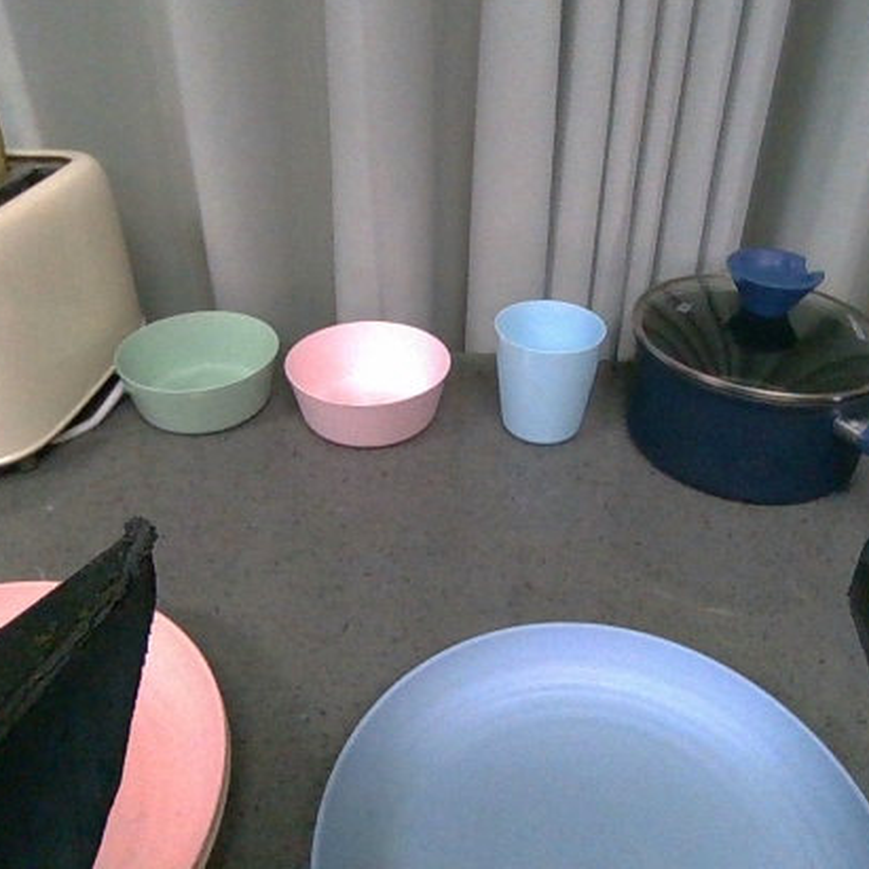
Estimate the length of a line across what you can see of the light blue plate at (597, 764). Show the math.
True size ≈ 20.6 cm
Opposite edges: (345, 745), (823, 745)
Size in pixels = 823 - 345 = 478 px
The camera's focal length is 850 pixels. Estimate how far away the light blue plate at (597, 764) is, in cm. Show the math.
Distance from the camera = focal length × true size / size in pixels = 850 × 20.6 / 478 = 36.6 cm
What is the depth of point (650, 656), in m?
0.402
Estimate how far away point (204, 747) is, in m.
0.357
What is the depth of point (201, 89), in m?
0.602
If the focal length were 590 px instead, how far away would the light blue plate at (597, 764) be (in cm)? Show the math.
Distance from the camera = focal length × true size / size in pixels = 590 × 20.6 / 478 = 25.4 cm
